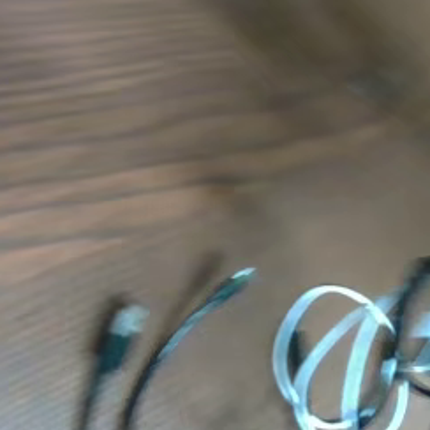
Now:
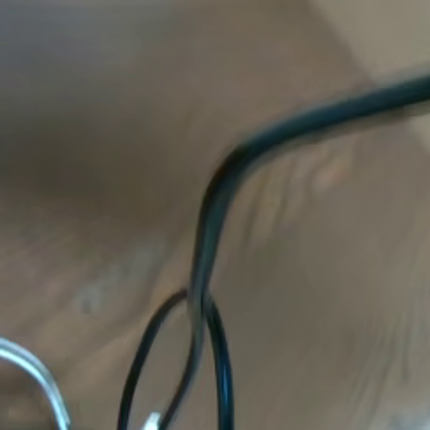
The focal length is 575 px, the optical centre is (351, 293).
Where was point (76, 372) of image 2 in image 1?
[332, 138]
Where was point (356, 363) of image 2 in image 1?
out of view
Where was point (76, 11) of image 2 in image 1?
out of view
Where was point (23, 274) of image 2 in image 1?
[316, 50]
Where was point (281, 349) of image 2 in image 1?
out of view
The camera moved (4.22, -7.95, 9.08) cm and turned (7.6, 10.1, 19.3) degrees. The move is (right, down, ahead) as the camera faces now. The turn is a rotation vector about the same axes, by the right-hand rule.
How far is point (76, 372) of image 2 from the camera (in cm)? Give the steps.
Same point in image 1: (332, 138)
Lens distortion: small
With the camera's turn undone = (332, 138) rotated by (-7.6, -10.1, -19.3) degrees = (194, 245)
Disparity in y = 245 - 372 = -127 px
Pixels from centre = 245 - 293 = -48 px
Depth = (focal length × move down - pixels from centre × move ahead) / disparity = (575 × (-7.95) - (-48) × 9.08) / (-127) = (-4571.25 - (-435.84)) / (-127) = -4135.41 / (-127) = 32.6 cm
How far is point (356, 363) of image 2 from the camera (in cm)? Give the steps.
Same point in image 1: out of view, so can't triangulate
Depth ≈ 48.9 cm
